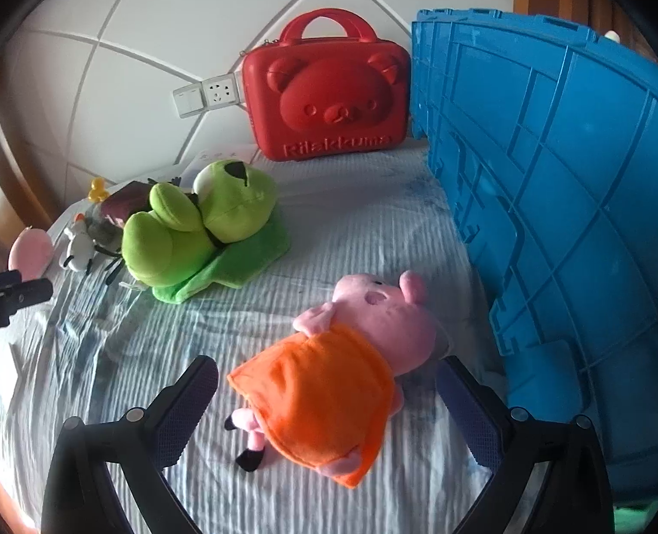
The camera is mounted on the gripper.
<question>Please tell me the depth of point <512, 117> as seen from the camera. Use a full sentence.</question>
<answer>Relative to the camera, point <512, 117> sits at a depth of 0.130 metres.</answer>
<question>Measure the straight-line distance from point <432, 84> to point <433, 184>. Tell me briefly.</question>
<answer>From point <432, 84> to point <433, 184> it is 0.195 metres.</answer>
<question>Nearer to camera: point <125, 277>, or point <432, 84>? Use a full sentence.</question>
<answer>Of point <125, 277> and point <432, 84>, the camera is closer to point <432, 84>.</answer>
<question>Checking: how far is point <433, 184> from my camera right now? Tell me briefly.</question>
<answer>The picture puts point <433, 184> at a depth of 0.428 metres.</answer>
